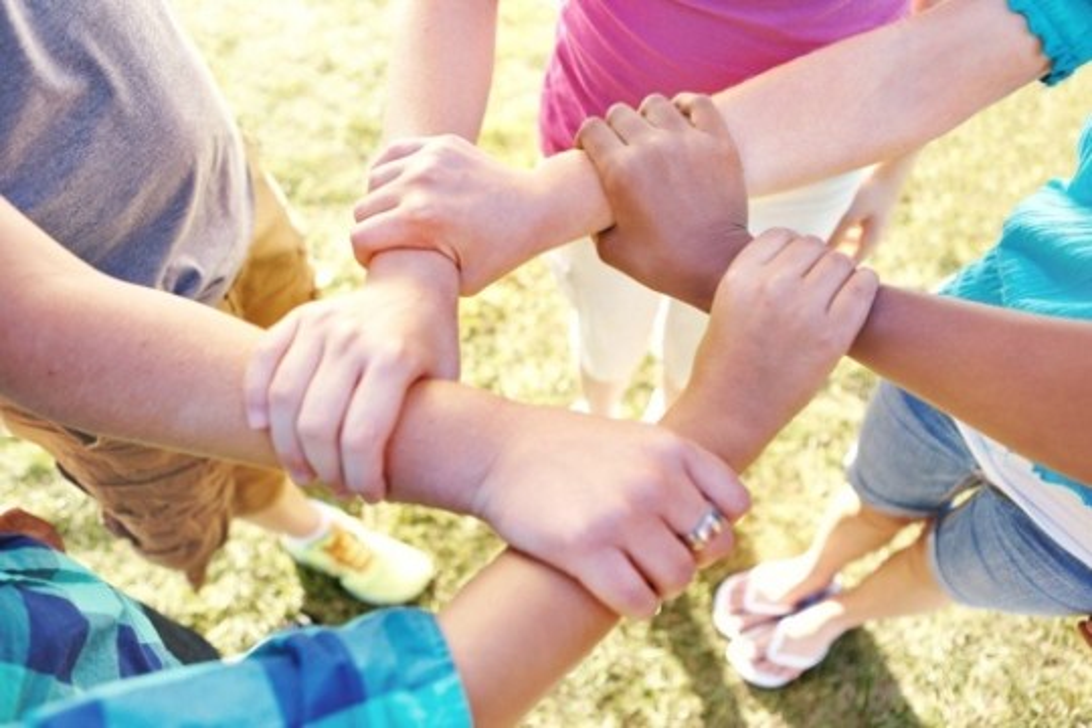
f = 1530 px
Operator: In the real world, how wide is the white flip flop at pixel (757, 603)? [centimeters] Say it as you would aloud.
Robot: nine centimetres
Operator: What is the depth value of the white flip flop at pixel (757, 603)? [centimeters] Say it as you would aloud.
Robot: two hundred thirty-six centimetres
